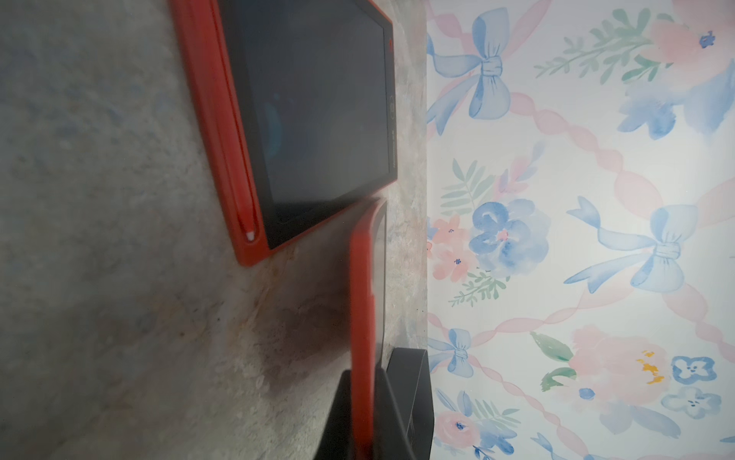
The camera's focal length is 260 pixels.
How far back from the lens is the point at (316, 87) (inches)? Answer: 6.0 in
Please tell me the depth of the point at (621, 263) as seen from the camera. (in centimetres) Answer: 43.9 cm
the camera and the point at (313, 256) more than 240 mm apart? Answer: no
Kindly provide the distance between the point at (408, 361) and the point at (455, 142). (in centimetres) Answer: 35.6 cm
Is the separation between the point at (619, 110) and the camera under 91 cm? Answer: yes
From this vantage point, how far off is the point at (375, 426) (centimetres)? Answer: 6.7 cm
